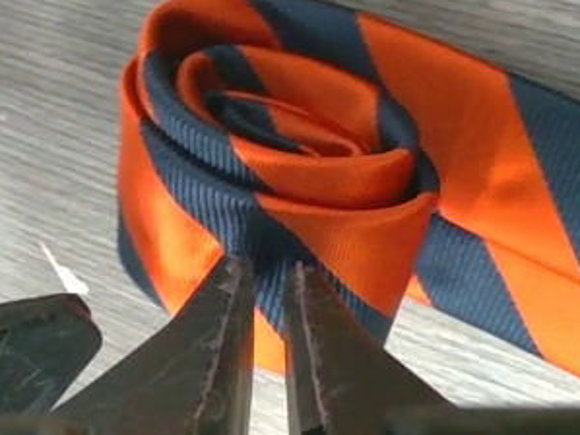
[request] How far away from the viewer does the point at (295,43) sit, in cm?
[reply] 16.0cm
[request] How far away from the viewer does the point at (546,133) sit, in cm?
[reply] 14.7cm
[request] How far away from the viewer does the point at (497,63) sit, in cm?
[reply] 15.5cm
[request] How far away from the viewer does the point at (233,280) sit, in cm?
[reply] 12.9cm
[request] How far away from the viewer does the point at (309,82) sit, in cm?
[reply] 15.5cm
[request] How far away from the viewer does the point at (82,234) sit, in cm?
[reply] 23.7cm
